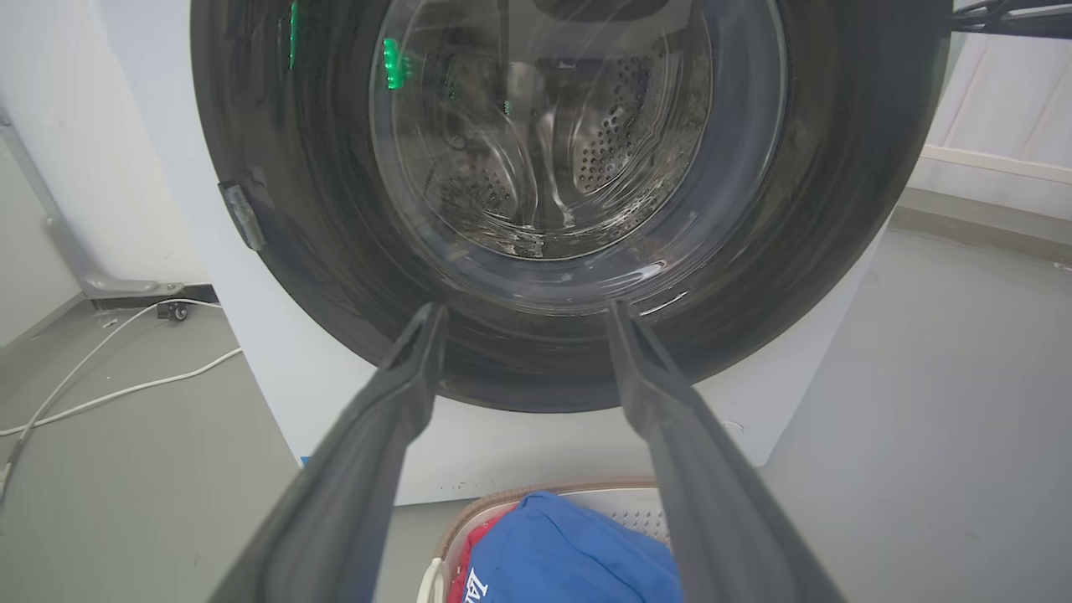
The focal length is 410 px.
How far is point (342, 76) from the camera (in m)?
0.265
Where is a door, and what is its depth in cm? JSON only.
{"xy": [335, 275], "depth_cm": 31.0}
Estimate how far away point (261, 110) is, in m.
0.248
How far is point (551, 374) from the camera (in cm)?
38.3
